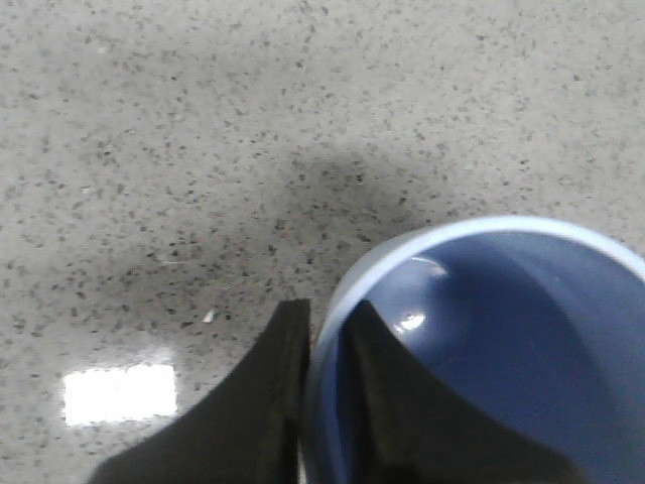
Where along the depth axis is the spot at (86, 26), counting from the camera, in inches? Approximately 7.3 inches.
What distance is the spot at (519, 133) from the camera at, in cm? Maybe 21.7 centimeters.
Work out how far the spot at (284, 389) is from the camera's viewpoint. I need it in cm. Maybe 8.0 centimeters.
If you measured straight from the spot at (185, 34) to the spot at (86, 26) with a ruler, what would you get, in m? It's about 0.036 meters.
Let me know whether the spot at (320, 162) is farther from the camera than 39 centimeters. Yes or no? no
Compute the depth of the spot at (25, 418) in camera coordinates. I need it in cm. I'd say 17.4 centimeters.
